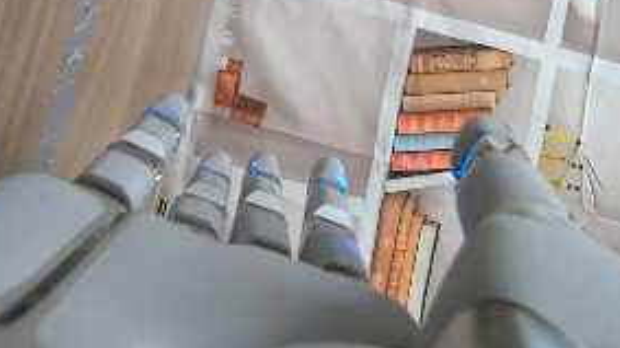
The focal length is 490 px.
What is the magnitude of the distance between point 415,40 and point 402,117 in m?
0.07

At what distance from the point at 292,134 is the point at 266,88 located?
51 mm

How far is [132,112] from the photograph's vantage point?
1.090 ft

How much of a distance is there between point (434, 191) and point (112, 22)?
359 millimetres

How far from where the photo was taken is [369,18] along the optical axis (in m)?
0.50

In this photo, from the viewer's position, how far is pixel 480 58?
50.6cm

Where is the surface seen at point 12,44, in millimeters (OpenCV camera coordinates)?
(-113, -46, 177)

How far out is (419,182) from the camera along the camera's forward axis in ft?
1.67

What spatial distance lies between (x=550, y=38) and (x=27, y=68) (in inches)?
19.44

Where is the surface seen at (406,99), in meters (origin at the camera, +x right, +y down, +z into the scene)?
(0.099, -0.073, 0.504)

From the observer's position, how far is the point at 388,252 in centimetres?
51.1

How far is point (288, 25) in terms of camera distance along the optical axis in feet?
1.61

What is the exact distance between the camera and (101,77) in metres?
0.27

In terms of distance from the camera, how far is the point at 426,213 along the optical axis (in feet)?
1.68

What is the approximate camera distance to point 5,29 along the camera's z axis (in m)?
0.17

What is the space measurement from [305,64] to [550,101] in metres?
0.26

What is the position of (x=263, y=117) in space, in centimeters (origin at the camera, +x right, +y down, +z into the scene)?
(-4.7, -5.5, 49.4)
